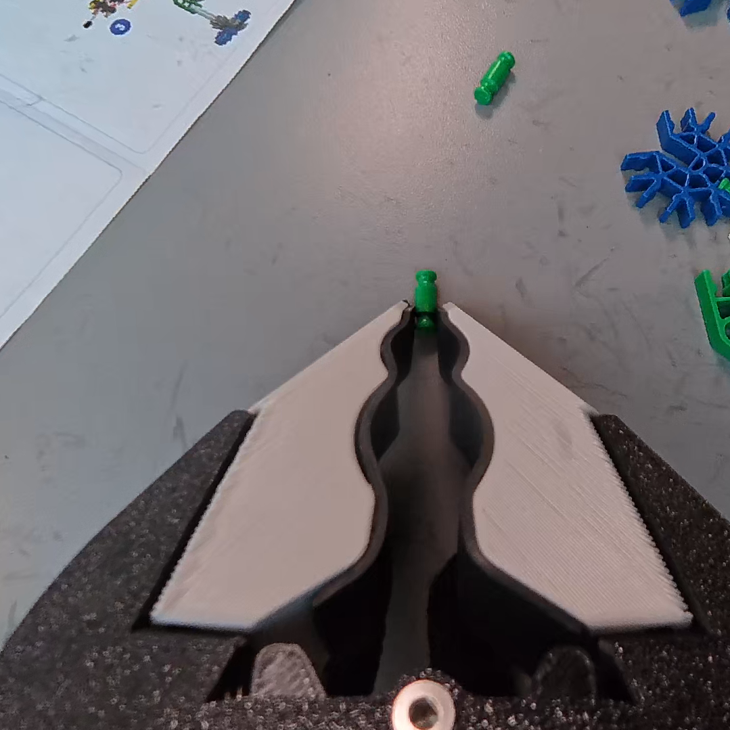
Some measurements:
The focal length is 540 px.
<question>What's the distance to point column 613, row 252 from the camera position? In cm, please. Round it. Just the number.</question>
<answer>15</answer>
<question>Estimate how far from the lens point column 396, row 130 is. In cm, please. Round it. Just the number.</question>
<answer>17</answer>
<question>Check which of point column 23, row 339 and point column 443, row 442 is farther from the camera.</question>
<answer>point column 23, row 339</answer>
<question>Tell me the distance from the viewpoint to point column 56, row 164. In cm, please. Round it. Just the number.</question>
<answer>18</answer>
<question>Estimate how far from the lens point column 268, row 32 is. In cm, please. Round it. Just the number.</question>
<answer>19</answer>
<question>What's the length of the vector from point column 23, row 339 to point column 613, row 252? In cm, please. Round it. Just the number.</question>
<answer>17</answer>
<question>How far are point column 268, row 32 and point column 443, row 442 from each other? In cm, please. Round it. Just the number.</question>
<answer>15</answer>
